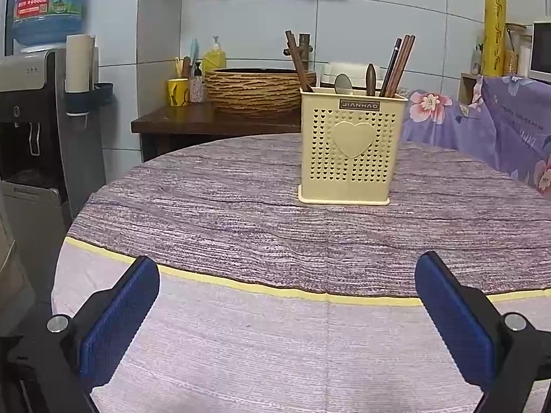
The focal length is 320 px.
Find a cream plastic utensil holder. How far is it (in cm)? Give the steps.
Pixel: (348, 133)
Endpoints: (302, 145), (397, 149)
Size in pixels = sqrt((397 - 302)^2 + (149 - 145)^2) = 95 px
True size: about 13.0 cm
Distance from the camera = focal length * true size / size in pixels = 320 * 13.0 / 95 = 43.8 cm
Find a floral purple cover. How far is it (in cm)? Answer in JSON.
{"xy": [527, 124], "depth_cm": 82.2}
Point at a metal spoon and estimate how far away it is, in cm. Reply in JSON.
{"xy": [342, 84], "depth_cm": 45.3}
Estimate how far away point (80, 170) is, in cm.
89.2
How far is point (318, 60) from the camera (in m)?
1.31
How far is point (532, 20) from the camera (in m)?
0.92
